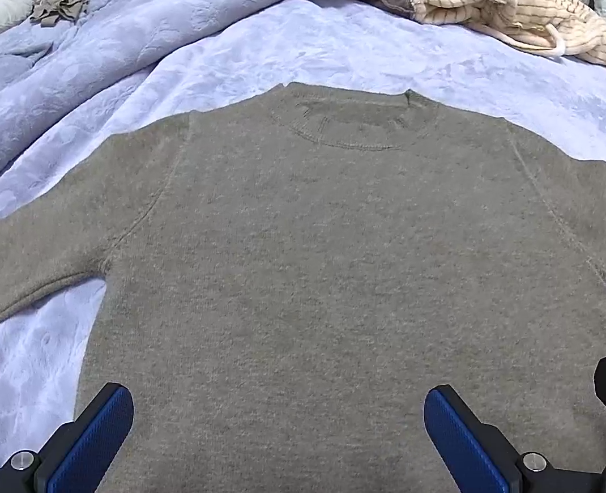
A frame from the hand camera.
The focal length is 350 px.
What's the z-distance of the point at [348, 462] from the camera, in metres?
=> 0.172 metres.
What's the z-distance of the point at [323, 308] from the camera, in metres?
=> 0.227 metres.
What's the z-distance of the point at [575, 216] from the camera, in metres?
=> 0.253 metres.
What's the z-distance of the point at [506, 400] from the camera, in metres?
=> 0.183 metres.
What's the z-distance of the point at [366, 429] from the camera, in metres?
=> 0.183 metres.
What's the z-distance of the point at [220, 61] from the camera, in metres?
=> 0.393 metres.
